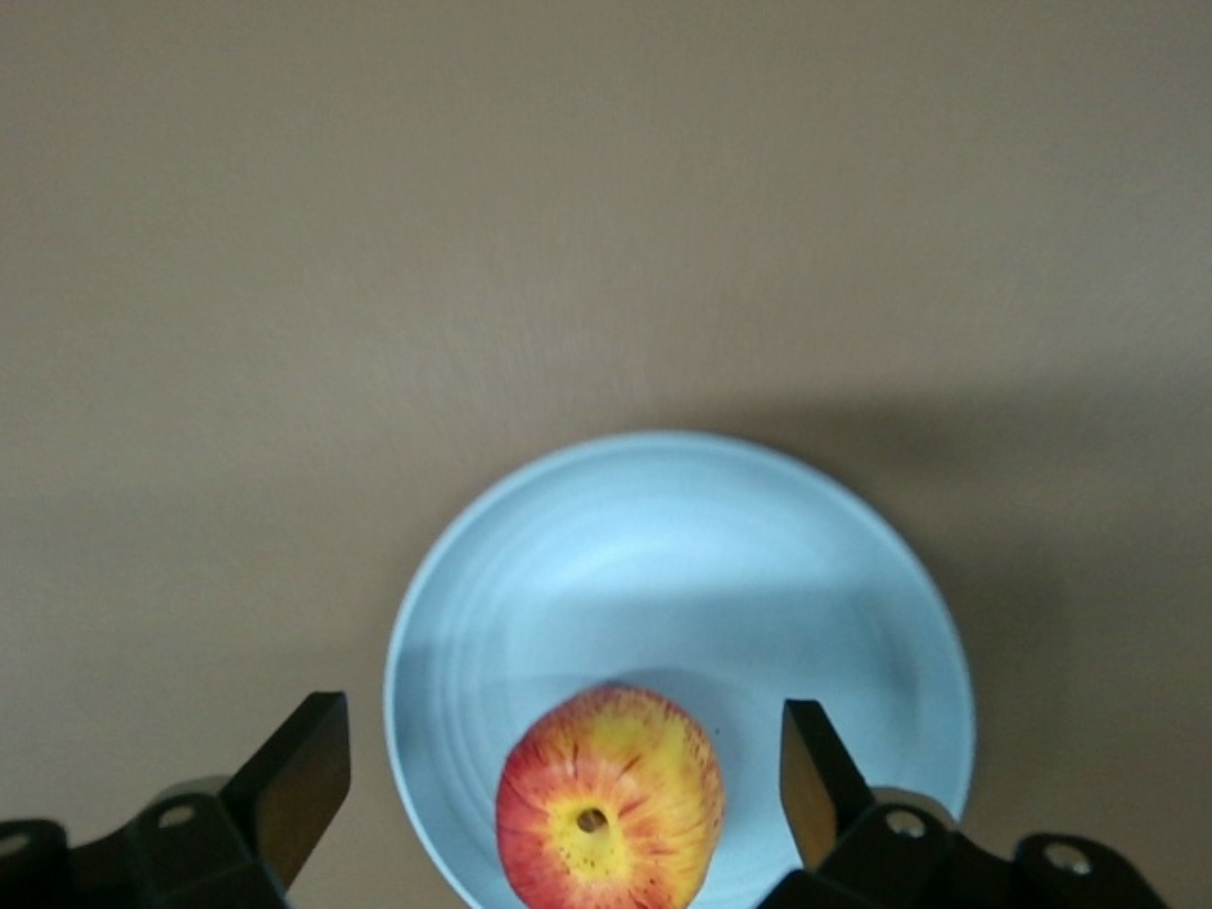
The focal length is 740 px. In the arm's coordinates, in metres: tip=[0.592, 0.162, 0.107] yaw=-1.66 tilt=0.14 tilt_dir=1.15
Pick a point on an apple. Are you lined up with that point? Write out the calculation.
Apple: pixel (610, 802)
Going straight down, the gripper lands at: (624, 619)
Error right in the picture ≈ 0.002 m
Error up in the picture ≈ -0.041 m
Picture right, in the arm's axes = (cos(yaw), sin(yaw)) = (cos(-1.66), sin(-1.66)) = (-0.089, -0.996)
Picture up, in the arm's axes = (-sin(yaw), cos(yaw)) = (0.996, -0.089)
Move = error right × picture right + error up × picture up = 0.002 × (-0.089, -0.996) + (-0.041) × (0.996, -0.089) = (-0.041, 0.002) m
Target = tip + move = (0.592, 0.162) + (-0.041, 0.002) = (0.551, 0.164) m
Length of the move = √((-0.041)² + 0.002²) = 0.041 m
Lined up (within 0.02 m)? 0.041 ≥ 0.02, so no
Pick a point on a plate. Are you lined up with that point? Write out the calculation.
Plate: pixel (665, 552)
Going straight down, the gripper lands at: (624, 619)
Error right in the picture ≈ 0.015 m
Error up in the picture ≈ 0.024 m
Picture right, in the arm's axes = (cos(yaw), sin(yaw)) = (cos(-1.66), sin(-1.66)) = (-0.089, -0.996)
Picture up, in the arm's axes = (-sin(yaw), cos(yaw)) = (0.996, -0.089)
Move = error right × picture right + error up × picture up = 0.015 × (-0.089, -0.996) + 0.024 × (0.996, -0.089) = (0.023, -0.017) m
Target = tip + move = (0.592, 0.162) + (0.023, -0.017) = (0.615, 0.145) m
Length of the move = √(0.023² + (-0.017)²) = 0.029 m
Lined up (within 0.02 m)? 0.029 ≥ 0.02, so no
